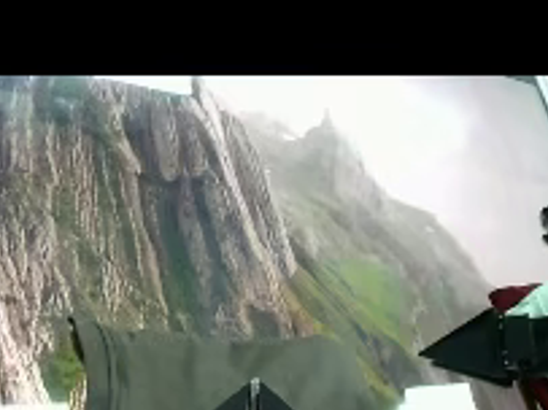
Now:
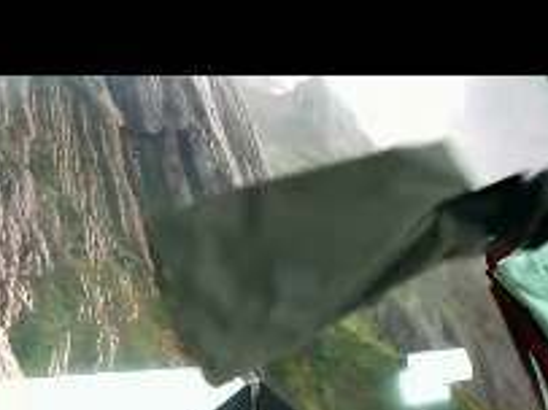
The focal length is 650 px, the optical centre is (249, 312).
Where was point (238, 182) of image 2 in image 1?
[249, 227]
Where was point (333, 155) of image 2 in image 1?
[342, 200]
